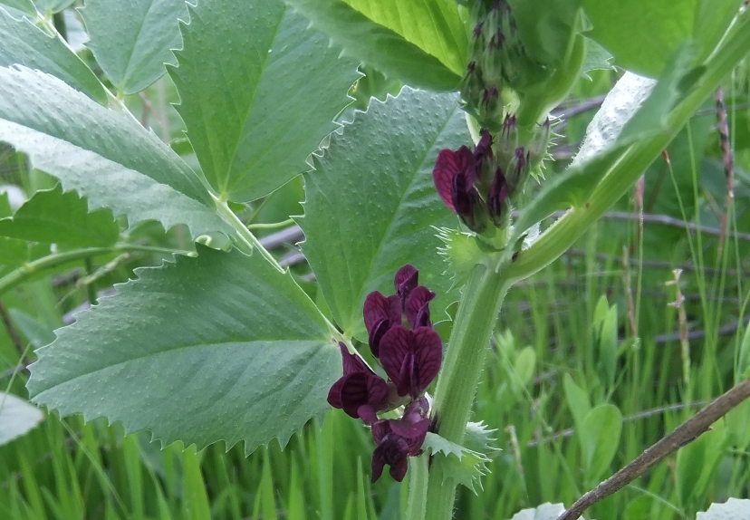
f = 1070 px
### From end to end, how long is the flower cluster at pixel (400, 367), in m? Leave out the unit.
0.03

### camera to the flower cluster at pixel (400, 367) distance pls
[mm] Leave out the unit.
171

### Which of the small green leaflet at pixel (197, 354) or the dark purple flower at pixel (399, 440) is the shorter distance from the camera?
dark purple flower

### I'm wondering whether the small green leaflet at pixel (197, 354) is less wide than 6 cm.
yes

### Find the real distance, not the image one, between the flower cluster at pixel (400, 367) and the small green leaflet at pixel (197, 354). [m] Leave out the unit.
0.04

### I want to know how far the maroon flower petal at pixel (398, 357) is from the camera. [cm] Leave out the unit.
17

